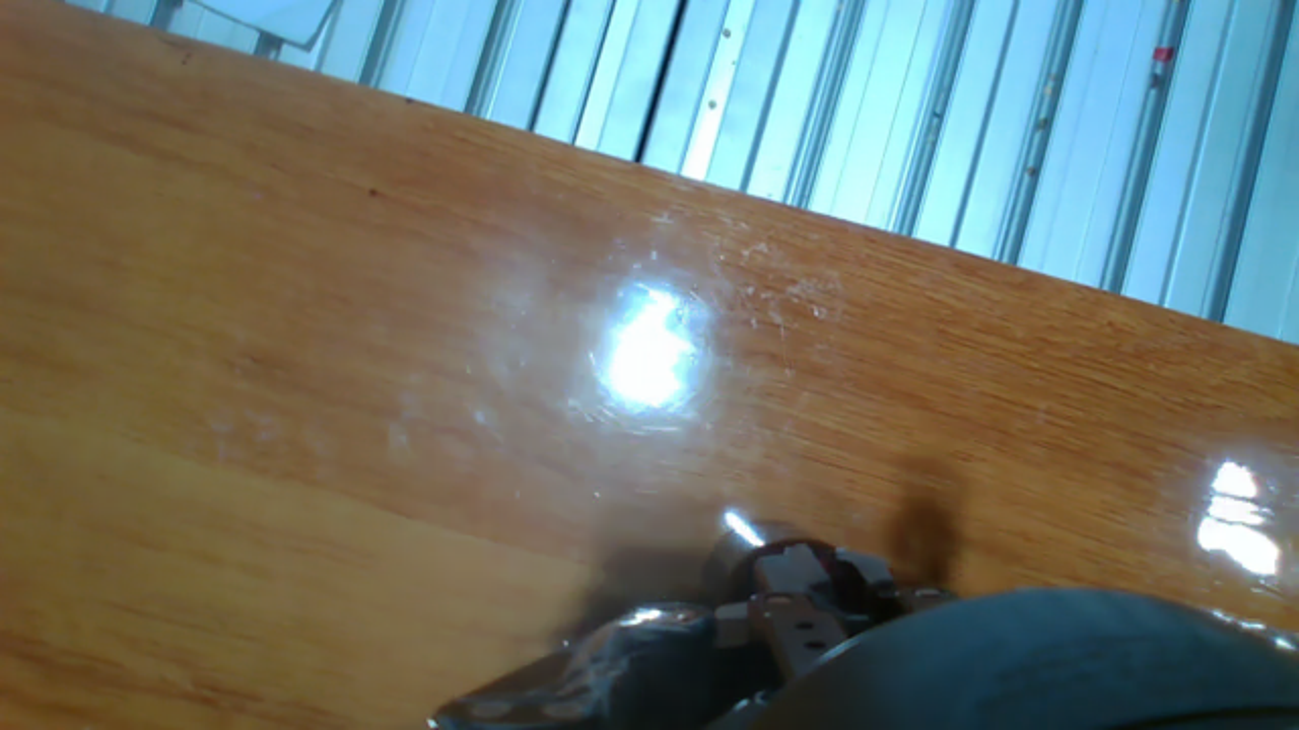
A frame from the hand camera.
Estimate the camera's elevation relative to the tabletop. 371 mm.
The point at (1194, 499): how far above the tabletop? 0 mm.
